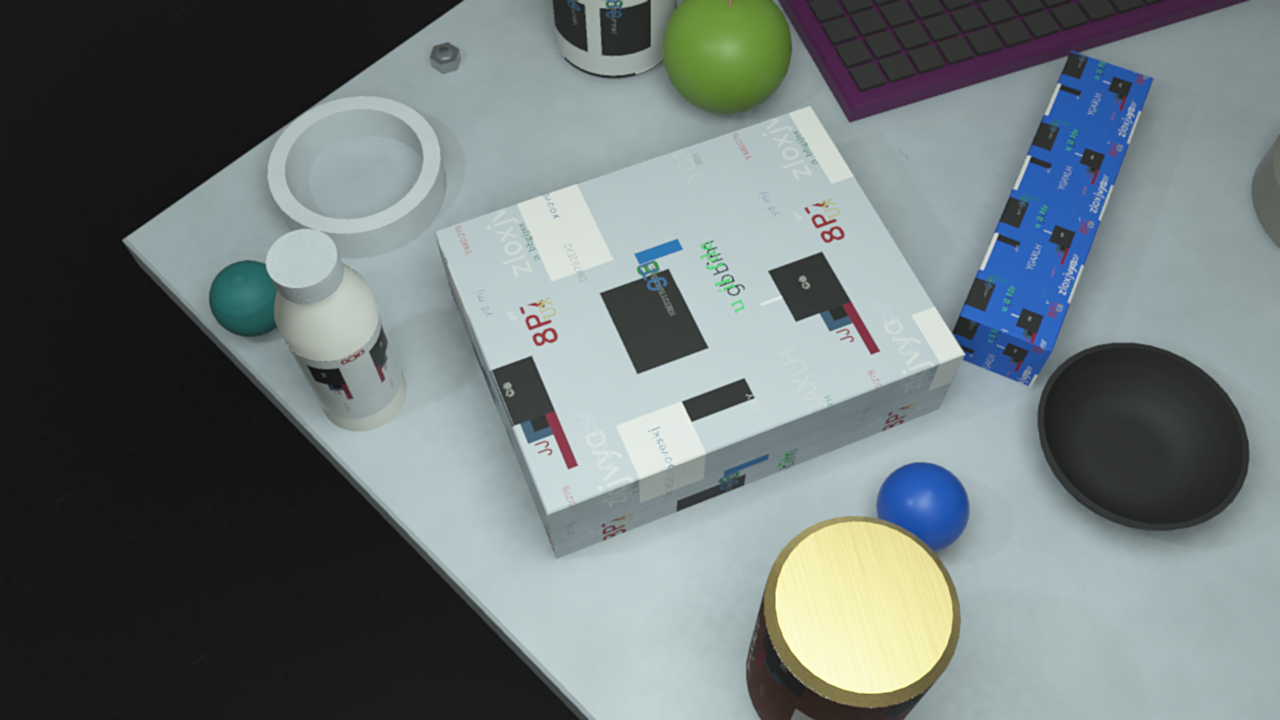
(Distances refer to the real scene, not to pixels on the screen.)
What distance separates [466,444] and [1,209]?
4.446 feet

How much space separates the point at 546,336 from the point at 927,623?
221 mm

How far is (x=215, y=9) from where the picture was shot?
1848 millimetres

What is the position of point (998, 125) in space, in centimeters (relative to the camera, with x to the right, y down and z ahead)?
(20.9, -13.6, 70.0)

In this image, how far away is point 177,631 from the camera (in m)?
1.382

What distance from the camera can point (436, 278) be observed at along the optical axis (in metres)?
0.653

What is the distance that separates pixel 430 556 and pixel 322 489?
0.933m

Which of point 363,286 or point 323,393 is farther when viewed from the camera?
point 323,393

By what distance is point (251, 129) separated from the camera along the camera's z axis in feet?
5.692

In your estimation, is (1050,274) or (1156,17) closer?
(1050,274)

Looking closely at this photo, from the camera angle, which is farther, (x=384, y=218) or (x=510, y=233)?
(x=384, y=218)

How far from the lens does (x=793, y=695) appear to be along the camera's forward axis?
1.520ft

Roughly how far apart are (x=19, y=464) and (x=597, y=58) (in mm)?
1120

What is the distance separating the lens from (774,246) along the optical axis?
23.22 inches

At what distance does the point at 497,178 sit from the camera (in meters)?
0.685

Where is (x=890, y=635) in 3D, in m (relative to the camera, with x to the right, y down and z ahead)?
(0.093, 0.102, 0.446)

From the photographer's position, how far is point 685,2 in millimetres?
670
